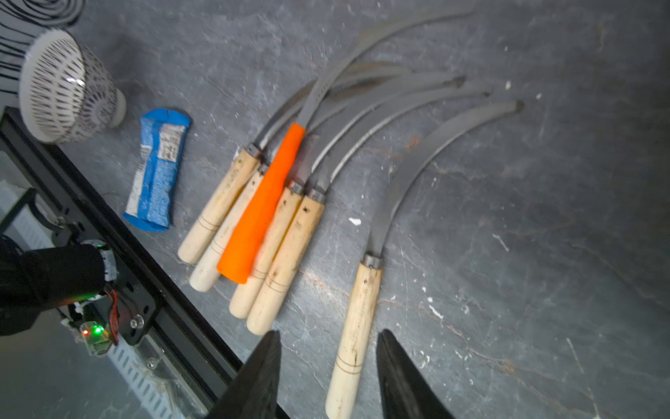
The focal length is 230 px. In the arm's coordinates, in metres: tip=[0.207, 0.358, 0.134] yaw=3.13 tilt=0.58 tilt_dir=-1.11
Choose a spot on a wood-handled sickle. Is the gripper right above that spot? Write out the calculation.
Wood-handled sickle: at (345, 379)
Going straight down, the gripper lands at: (365, 281)
Offset right in the picture ≈ -0.016 m
Offset up in the picture ≈ -0.076 m
Picture right, in the arm's axes = (cos(yaw), sin(yaw)) = (cos(3.13), sin(3.13)) = (-1.000, 0.012)
Picture up, in the arm's axes = (-sin(yaw), cos(yaw)) = (-0.012, -1.000)
Move = offset right · picture right + offset up · picture up = -0.016 · (-1.000, 0.012) + (-0.076) · (-0.012, -1.000) = (0.017, 0.076) m
Target = tip + move = (0.207, 0.358) + (0.017, 0.076) = (0.224, 0.434) m
Length of the move = √(0.017² + 0.076²) = 0.078 m
Lined up (within 0.02 m)? 0.078 ≥ 0.02, so no
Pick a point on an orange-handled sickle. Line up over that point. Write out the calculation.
Orange-handled sickle: at (236, 262)
Going straight down, the gripper lands at: (365, 281)
Offset right in the picture ≈ -0.110 m
Offset up in the picture ≈ 0.011 m
Picture right, in the arm's axes = (cos(yaw), sin(yaw)) = (cos(3.13), sin(3.13)) = (-1.000, 0.012)
Picture up, in the arm's axes = (-sin(yaw), cos(yaw)) = (-0.012, -1.000)
Move = offset right · picture right + offset up · picture up = -0.110 · (-1.000, 0.012) + 0.011 · (-0.012, -1.000) = (0.110, -0.012) m
Target = tip + move = (0.207, 0.358) + (0.110, -0.012) = (0.317, 0.346) m
Length of the move = √(0.110² + (-0.012)²) = 0.111 m
Lined up before the move (within 0.02 m)? 0.111 ≥ 0.02, so no
